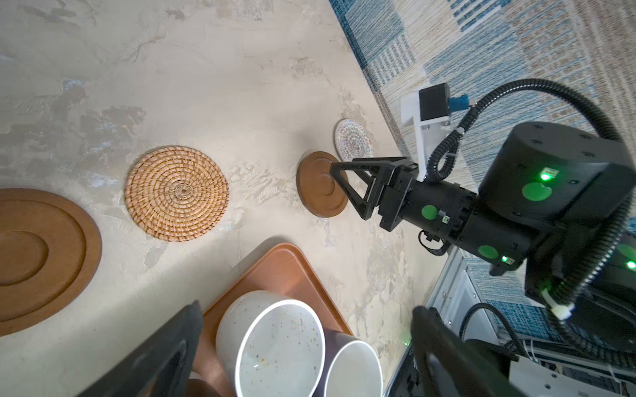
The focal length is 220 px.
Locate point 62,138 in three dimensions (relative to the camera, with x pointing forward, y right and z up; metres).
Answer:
(0.220, -0.241, 0.050)

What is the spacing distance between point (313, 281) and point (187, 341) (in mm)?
263

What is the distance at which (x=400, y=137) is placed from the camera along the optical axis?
58.5 cm

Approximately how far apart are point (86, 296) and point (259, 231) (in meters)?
0.178

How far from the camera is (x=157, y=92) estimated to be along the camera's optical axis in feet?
0.909

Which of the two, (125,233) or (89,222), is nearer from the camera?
(89,222)

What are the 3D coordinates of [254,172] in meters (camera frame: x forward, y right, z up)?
(0.324, -0.074, 0.026)

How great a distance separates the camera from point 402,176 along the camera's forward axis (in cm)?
22.5

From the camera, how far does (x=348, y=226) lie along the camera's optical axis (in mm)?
406

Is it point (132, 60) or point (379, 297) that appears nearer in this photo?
point (132, 60)

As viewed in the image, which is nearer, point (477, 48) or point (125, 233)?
point (125, 233)

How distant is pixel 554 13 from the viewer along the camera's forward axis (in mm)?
349

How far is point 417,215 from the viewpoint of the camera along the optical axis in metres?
0.243

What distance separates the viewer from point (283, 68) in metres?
0.399

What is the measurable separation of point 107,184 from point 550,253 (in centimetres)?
41.4

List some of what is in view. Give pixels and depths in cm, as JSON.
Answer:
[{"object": "rattan coaster", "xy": [176, 193], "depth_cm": 26.1}]

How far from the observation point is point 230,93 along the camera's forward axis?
33.1 centimetres

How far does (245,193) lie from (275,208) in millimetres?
49
